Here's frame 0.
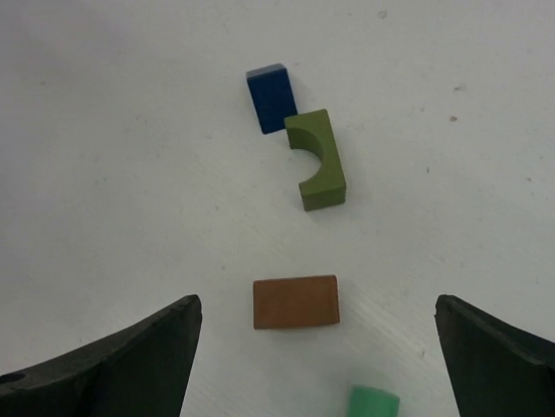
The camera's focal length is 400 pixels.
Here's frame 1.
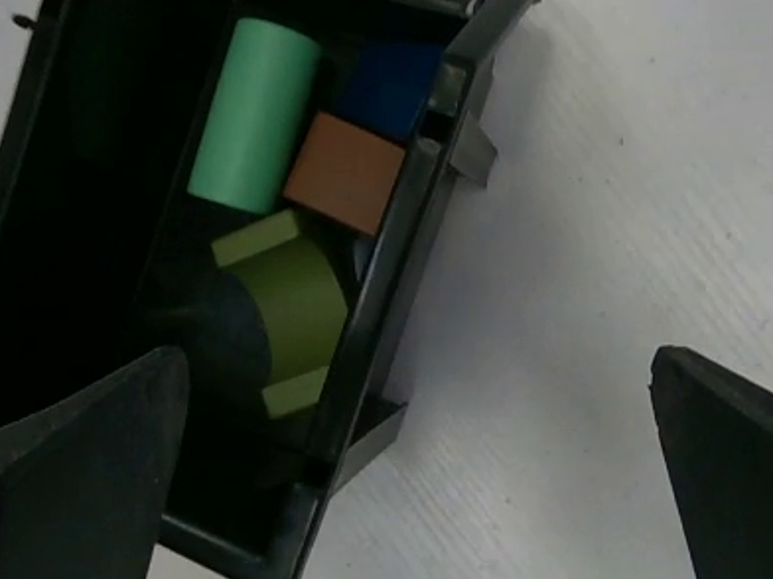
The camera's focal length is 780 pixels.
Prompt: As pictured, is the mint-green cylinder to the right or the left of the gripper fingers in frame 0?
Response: Right.

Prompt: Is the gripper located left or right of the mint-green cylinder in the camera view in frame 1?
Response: Right.

